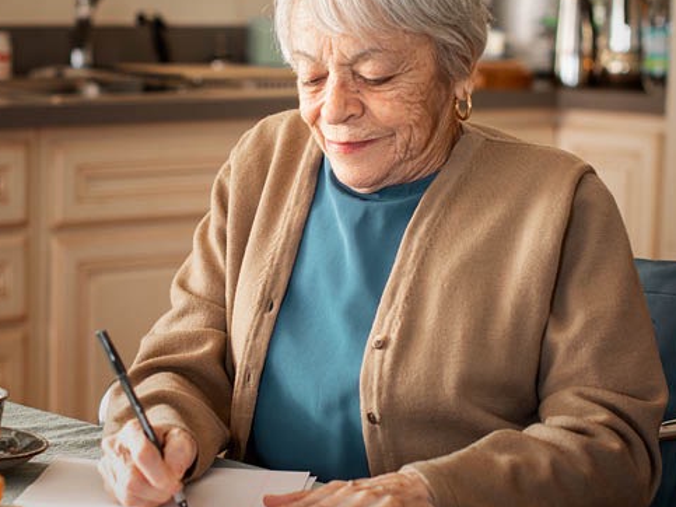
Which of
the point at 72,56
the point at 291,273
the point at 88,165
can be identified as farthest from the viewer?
the point at 72,56

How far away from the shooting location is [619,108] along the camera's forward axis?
11.9 feet

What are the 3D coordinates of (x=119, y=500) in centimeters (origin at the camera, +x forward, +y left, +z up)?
(136, 18, -21)

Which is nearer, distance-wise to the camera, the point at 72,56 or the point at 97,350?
the point at 97,350

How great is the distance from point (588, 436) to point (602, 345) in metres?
0.09

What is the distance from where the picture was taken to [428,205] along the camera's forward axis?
1633 mm

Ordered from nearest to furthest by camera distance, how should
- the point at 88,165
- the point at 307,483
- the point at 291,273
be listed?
the point at 307,483, the point at 291,273, the point at 88,165

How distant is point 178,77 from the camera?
363 cm

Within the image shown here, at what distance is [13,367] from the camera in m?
3.18

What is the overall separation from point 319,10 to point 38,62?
240 centimetres

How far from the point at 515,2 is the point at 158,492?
3.15 metres

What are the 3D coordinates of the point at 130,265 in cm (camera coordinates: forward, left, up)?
(329, 42, -2)

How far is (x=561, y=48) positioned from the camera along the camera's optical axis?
3915mm

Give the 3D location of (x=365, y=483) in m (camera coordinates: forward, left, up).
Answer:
(1.37, -0.02, -0.19)

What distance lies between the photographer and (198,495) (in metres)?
1.41

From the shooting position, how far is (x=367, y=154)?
1.67m

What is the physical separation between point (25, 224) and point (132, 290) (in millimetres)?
273

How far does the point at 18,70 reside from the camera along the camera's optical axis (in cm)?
386

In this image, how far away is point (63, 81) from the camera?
12.2ft

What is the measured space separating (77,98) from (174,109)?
0.67 feet

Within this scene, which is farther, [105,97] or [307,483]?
[105,97]

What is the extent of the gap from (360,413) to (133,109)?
1709mm

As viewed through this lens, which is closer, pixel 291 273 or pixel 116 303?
pixel 291 273
